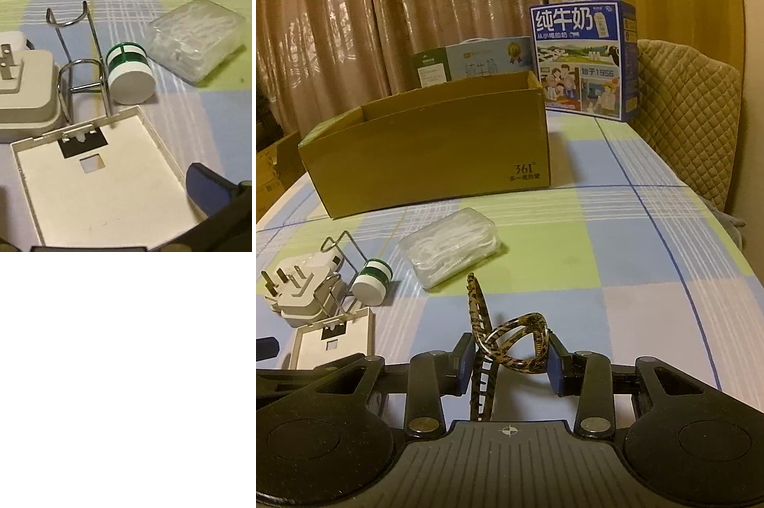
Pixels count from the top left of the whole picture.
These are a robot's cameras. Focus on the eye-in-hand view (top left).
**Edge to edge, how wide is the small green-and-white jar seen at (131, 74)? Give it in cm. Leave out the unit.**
3.0

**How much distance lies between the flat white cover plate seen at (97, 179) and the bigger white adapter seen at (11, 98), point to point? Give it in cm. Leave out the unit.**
6.9

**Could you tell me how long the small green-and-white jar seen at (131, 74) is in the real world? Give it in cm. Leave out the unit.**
4.4

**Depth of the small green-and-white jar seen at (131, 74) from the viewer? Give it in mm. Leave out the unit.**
190

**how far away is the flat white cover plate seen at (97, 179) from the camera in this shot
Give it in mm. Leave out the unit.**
166

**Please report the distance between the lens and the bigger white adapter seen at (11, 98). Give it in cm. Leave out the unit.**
17.5

